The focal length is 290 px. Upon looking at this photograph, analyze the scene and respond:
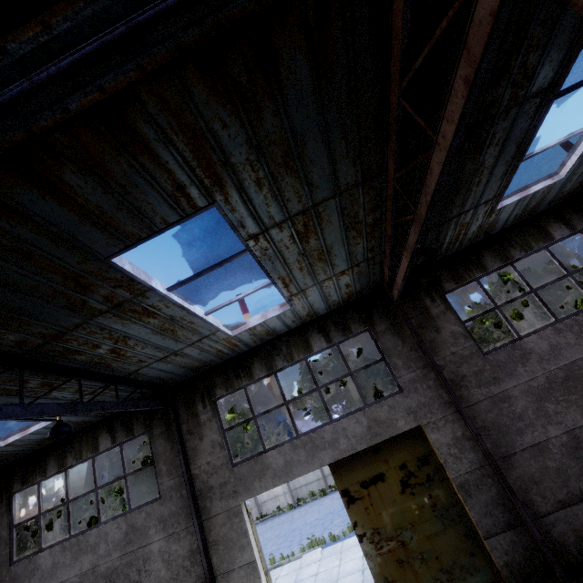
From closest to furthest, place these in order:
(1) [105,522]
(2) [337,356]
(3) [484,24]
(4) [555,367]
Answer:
(3) [484,24]
(4) [555,367]
(1) [105,522]
(2) [337,356]

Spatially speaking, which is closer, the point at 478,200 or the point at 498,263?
the point at 478,200

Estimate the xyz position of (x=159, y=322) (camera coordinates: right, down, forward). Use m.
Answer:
(-2.96, 0.69, 6.56)

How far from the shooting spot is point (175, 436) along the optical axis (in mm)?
9164

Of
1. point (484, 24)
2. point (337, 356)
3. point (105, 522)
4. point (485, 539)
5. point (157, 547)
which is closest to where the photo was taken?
point (484, 24)

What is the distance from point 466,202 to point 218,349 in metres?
7.81

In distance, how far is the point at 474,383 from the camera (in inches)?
316

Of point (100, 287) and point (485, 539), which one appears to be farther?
point (485, 539)

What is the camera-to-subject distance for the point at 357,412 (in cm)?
850

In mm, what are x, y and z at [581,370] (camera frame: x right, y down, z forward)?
(7535, 2046, 7570)

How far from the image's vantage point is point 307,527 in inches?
658

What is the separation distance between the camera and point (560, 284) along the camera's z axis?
26.2 meters

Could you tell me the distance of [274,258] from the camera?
20.1ft

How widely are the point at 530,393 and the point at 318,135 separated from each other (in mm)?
8439

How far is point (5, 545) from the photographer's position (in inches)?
376

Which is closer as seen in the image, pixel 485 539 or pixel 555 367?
pixel 485 539

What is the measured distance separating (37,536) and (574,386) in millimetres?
46469

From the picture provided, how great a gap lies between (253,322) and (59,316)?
173 inches

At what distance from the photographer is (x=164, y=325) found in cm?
675

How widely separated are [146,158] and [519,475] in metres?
10.3

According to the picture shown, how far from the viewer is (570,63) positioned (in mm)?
4668

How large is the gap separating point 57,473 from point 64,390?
488cm

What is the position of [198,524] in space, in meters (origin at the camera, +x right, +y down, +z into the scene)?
(-2.65, 6.61, 8.27)
